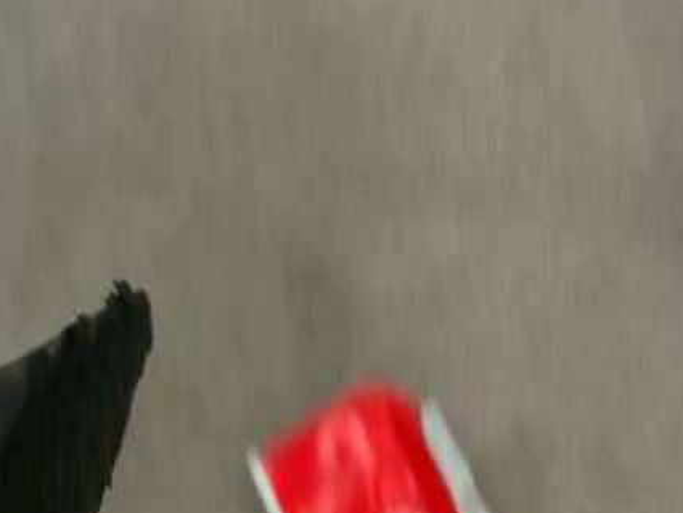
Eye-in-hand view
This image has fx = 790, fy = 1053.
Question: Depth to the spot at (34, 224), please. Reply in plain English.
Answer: Seen from the camera, the spot at (34, 224) lies at a depth of 48.6 cm.

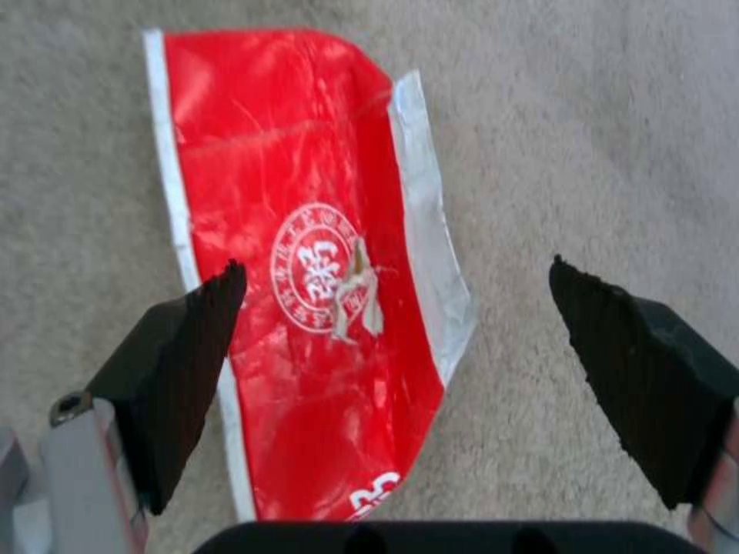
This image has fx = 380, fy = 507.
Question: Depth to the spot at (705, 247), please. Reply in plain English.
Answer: Seen from the camera, the spot at (705, 247) lies at a depth of 32.8 cm.

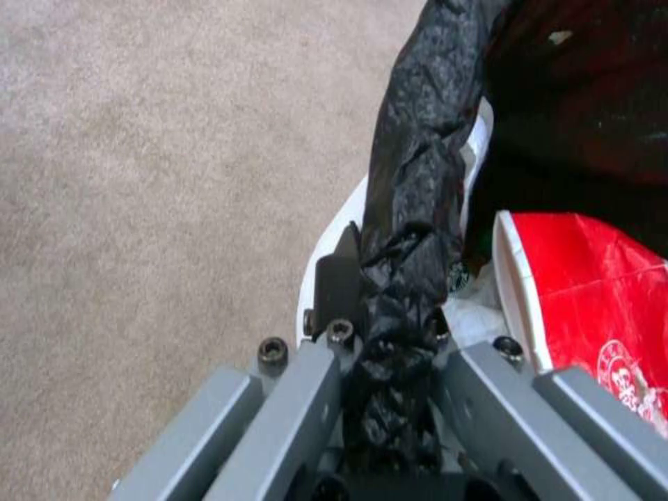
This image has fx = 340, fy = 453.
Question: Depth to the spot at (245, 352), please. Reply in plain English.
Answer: Seen from the camera, the spot at (245, 352) lies at a depth of 46.7 cm.

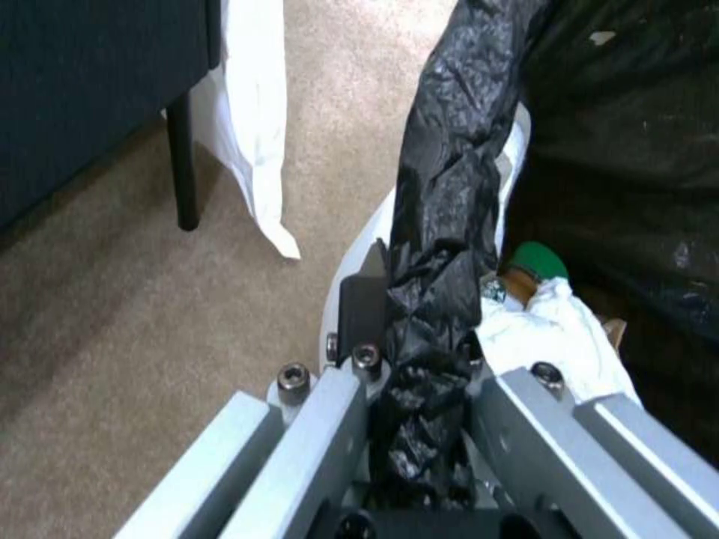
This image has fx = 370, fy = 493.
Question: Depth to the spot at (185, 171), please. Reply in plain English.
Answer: Seen from the camera, the spot at (185, 171) lies at a depth of 43.5 cm.

